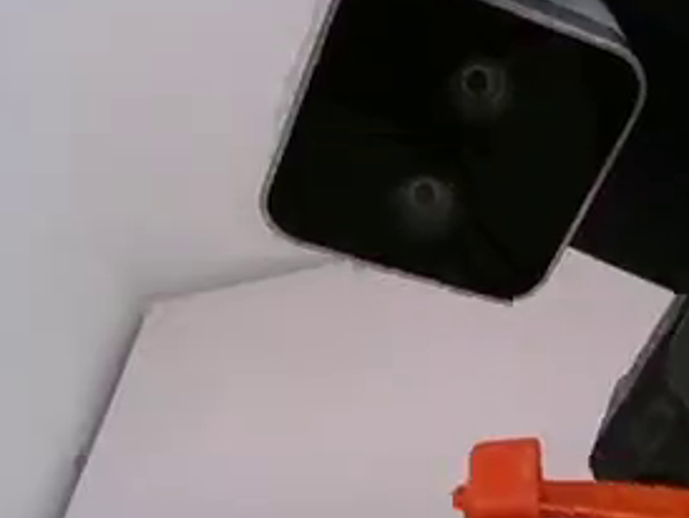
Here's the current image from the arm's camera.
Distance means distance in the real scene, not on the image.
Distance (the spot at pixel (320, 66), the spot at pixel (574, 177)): 0.037 meters
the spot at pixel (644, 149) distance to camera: 0.144 meters
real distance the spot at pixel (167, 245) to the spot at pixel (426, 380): 0.336 meters
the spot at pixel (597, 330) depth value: 0.764 meters
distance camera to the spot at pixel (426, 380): 0.769 meters
